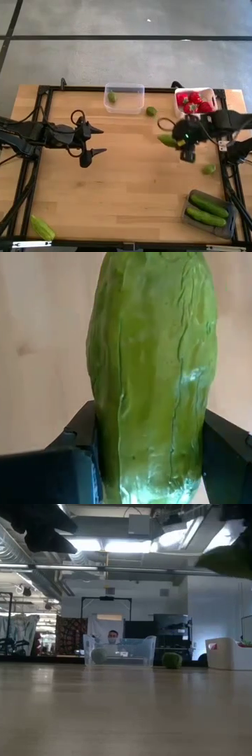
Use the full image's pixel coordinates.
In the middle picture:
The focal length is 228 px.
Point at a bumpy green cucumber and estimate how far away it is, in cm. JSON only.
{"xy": [153, 371], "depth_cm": 7.1}
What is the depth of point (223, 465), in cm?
7.3
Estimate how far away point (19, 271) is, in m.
0.28
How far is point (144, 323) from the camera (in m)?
0.07
